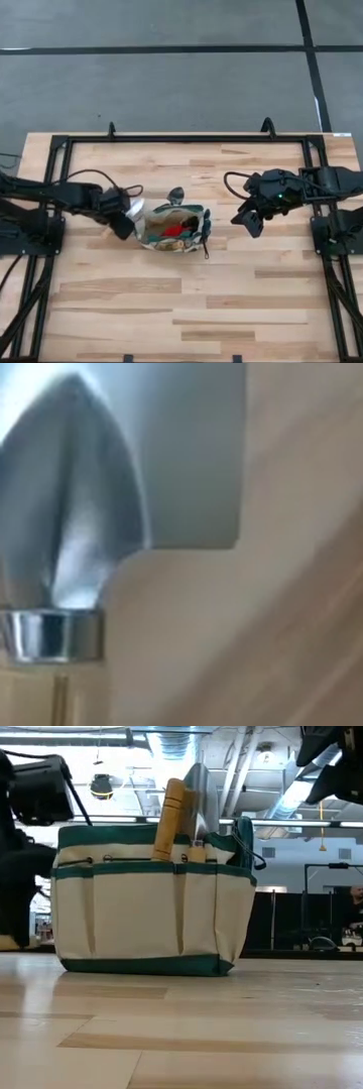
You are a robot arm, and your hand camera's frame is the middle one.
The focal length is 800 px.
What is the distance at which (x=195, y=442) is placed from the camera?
0.338 feet

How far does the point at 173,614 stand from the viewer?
14.4 cm

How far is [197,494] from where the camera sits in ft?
0.339

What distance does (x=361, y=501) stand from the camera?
0.156 metres

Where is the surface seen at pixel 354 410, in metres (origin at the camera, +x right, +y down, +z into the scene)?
(0.029, -0.023, 0.156)

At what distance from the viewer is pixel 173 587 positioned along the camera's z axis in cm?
14.4

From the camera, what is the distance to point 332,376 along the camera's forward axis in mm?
155

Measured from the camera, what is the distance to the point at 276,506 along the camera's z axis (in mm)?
151

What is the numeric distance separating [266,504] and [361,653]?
3.3cm

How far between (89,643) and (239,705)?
0.192 ft

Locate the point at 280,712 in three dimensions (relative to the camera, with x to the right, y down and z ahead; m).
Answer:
(0.017, 0.031, 0.151)

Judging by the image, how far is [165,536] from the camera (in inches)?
3.98

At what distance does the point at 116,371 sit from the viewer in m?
0.098

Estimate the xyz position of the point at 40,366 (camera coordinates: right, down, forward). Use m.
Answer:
(-0.017, -0.021, 0.096)
